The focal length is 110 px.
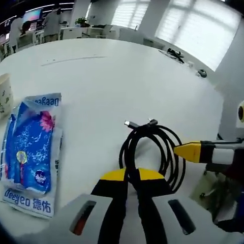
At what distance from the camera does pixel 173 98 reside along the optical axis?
1.107 ft

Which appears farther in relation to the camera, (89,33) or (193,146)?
(89,33)

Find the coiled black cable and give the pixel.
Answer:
(155, 152)

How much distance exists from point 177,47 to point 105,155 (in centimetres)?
270.1

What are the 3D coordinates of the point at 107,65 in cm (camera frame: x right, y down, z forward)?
(-6.1, -22.1, 37.8)

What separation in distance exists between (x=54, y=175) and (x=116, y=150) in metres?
0.109

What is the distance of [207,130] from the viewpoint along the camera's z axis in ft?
0.930

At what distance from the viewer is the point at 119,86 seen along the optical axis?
0.297 metres

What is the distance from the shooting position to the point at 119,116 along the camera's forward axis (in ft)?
0.739

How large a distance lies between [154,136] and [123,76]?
25.4 cm

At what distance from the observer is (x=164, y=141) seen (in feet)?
0.543

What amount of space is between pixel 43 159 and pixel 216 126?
1.804 ft

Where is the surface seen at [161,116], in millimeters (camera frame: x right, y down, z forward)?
(100, -14, 259)

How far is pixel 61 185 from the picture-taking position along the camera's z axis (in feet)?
0.382

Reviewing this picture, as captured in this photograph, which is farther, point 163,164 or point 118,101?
point 118,101

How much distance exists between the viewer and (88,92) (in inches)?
9.83

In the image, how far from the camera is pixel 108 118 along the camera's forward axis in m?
0.215

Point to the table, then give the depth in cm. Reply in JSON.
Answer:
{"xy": [118, 76], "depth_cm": 33.6}

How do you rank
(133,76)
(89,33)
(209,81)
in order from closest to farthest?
(133,76)
(209,81)
(89,33)
